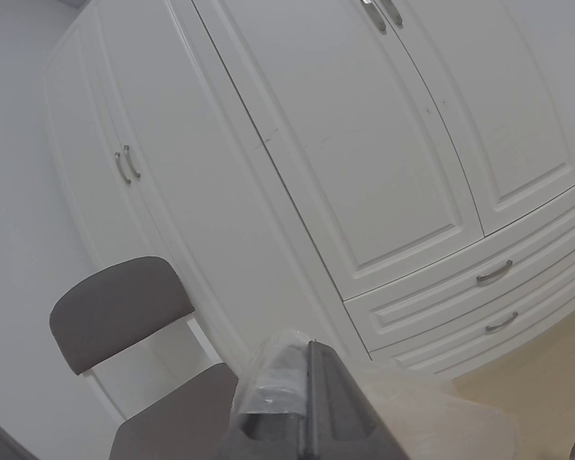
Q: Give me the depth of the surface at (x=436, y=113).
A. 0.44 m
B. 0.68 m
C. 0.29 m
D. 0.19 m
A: A. 0.44 m
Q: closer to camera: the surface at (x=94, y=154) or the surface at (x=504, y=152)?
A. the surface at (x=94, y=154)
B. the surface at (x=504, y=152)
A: B. the surface at (x=504, y=152)
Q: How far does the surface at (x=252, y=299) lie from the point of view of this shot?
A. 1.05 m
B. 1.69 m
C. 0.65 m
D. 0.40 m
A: C. 0.65 m
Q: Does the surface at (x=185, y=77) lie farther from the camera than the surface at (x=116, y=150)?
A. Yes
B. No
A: B. No
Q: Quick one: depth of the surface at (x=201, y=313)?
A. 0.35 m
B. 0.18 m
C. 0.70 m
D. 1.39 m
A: C. 0.70 m
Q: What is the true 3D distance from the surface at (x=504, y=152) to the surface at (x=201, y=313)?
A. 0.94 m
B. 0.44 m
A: A. 0.94 m
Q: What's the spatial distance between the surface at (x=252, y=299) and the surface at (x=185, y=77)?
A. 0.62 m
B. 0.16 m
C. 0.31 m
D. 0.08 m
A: A. 0.62 m
